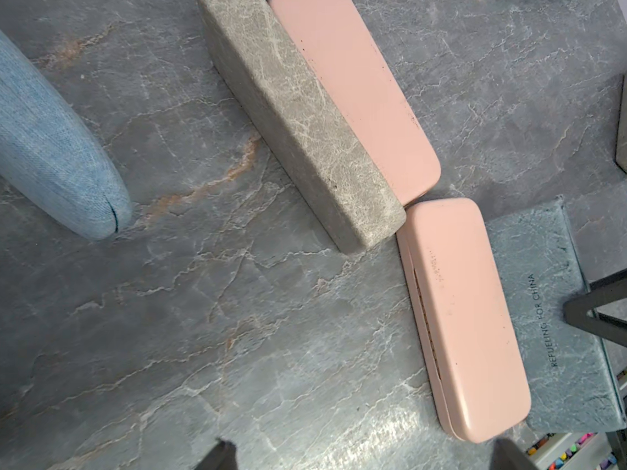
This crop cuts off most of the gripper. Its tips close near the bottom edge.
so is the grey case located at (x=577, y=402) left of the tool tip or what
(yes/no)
No
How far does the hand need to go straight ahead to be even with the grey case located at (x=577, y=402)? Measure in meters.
0.139 meters
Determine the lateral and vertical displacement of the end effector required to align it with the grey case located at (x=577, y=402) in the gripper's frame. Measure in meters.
0.168 meters right; 0.133 meters down
